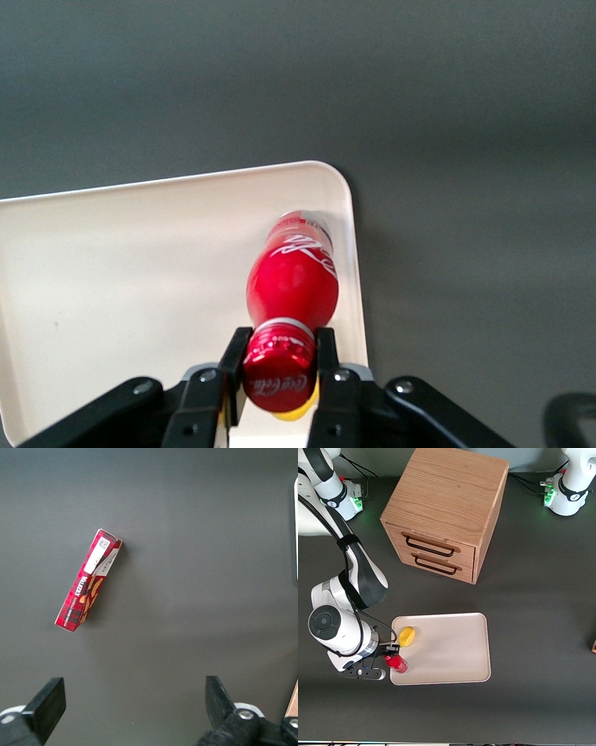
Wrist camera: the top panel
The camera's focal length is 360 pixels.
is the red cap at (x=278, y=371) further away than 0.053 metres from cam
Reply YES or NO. YES.
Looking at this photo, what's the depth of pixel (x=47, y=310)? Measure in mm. 354 millimetres.
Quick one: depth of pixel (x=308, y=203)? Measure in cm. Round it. 32 centimetres.
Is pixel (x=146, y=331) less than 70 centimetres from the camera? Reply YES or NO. YES.
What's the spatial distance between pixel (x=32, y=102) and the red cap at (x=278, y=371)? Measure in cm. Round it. 37 centimetres.
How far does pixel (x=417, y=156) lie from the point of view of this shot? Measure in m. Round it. 0.31 metres.
